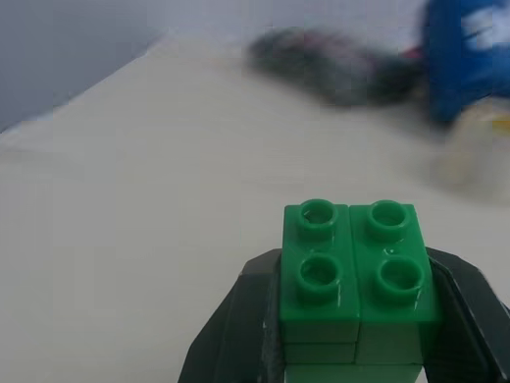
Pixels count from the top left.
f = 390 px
**Guess the length of the green cube near (x=320, y=304).**
3.0 cm

**How far should the jaws open to grab the green cube near (x=320, y=304)?**
1.5 cm

**What's the depth of the green cube near (x=320, y=304) in this frame?**
7.4 cm

